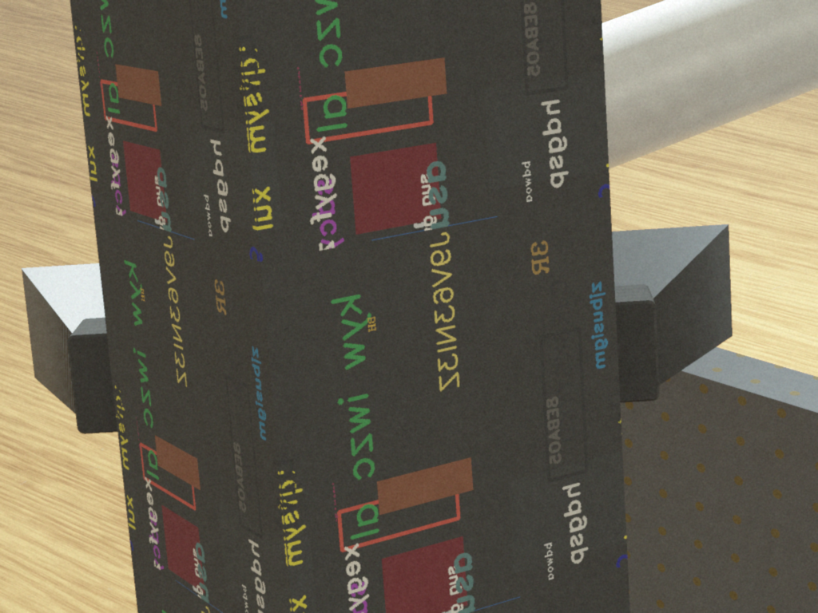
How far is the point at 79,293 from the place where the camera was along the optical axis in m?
0.410

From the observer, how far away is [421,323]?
0.324 metres

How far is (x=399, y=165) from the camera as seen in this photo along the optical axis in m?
0.317

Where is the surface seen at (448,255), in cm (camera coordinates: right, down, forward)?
(0.7, -0.8, 32.4)

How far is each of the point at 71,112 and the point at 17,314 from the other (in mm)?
925

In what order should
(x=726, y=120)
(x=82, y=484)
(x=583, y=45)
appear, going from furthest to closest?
1. (x=82, y=484)
2. (x=726, y=120)
3. (x=583, y=45)

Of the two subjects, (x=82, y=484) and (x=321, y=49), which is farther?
(x=82, y=484)

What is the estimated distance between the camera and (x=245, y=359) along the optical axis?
318 mm

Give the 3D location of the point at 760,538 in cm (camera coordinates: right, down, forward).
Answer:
(10.1, 6.7, 56.4)

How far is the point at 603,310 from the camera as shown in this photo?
343mm

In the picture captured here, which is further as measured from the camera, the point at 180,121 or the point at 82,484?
the point at 82,484

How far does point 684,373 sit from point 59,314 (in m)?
0.225

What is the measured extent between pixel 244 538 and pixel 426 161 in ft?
0.233

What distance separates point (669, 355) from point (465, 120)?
90mm

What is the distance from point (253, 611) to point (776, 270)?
8.213 feet

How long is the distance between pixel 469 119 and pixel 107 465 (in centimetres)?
201.1

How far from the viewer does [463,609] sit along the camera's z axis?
338 millimetres

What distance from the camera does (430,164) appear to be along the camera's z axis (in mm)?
319

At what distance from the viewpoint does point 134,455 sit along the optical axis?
370mm

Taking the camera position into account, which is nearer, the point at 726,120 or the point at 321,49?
the point at 321,49

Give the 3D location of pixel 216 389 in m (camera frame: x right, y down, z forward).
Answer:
(-0.032, 0.014, 0.331)

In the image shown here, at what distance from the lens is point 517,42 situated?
1.063ft

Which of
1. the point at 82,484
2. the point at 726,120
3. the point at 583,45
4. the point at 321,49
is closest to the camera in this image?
the point at 321,49
